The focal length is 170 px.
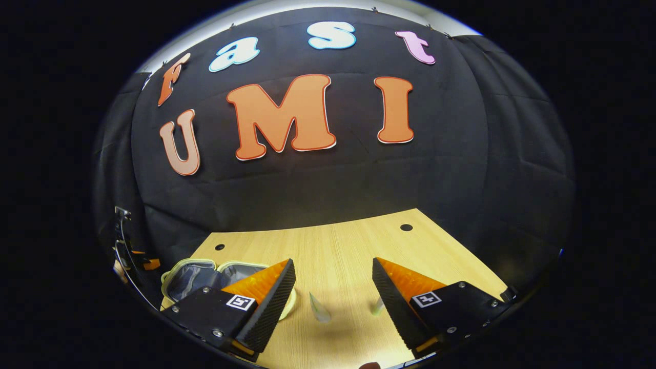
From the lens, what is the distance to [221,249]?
1.875 ft

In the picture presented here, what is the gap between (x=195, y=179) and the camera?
0.521 metres

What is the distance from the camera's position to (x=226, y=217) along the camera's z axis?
0.635 m

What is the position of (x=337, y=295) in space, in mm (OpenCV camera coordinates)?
(25, 320, 353)

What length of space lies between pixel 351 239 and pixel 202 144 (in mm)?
691

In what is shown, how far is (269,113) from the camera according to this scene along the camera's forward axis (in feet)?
1.455

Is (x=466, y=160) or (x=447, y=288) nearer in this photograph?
(x=447, y=288)

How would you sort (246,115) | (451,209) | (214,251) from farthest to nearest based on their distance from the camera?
(451,209) → (214,251) → (246,115)

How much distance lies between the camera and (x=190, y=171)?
494mm

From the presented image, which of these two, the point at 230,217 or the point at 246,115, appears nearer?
the point at 246,115

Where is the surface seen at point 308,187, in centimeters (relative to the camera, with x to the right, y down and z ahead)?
(-7.2, -0.6, 60.4)

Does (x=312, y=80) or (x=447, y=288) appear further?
(x=312, y=80)

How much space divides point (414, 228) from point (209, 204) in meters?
0.875

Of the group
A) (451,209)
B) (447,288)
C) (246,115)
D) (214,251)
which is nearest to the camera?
(447,288)

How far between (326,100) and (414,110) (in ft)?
1.089

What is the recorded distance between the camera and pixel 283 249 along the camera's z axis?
571mm

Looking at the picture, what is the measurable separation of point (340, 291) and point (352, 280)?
0.180 ft

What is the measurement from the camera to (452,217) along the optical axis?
2.396ft

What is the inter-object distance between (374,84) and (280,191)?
55.3cm

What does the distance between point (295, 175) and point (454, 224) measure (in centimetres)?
90.4

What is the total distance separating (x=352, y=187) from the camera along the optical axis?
0.626m

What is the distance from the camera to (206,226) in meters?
0.642

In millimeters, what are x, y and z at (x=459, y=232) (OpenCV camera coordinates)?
(793, 295, 733)
